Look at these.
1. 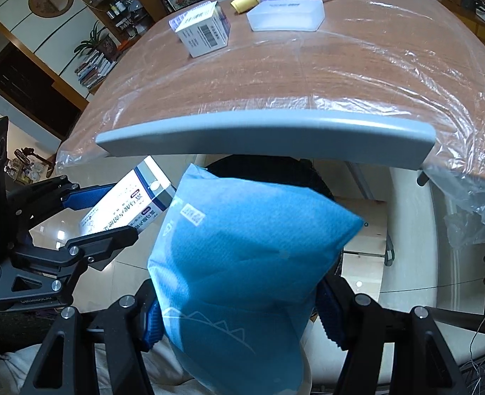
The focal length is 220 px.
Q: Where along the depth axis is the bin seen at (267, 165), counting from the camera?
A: 26.7 centimetres
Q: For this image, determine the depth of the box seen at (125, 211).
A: 14.4 centimetres
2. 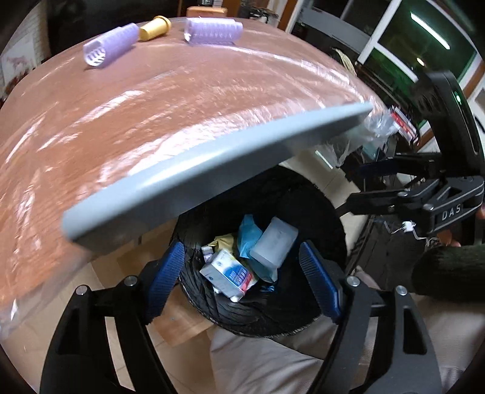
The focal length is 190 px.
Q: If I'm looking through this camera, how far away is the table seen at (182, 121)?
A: 10.2 centimetres
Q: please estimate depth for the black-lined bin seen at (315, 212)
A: 27.2 centimetres
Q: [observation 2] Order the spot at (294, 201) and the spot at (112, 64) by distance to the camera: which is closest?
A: The spot at (112, 64)
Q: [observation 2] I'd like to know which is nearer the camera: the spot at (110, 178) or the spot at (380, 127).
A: The spot at (110, 178)
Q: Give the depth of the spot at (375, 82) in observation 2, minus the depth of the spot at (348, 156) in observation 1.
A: 129.8 centimetres
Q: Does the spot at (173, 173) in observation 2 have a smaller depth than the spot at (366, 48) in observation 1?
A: Yes
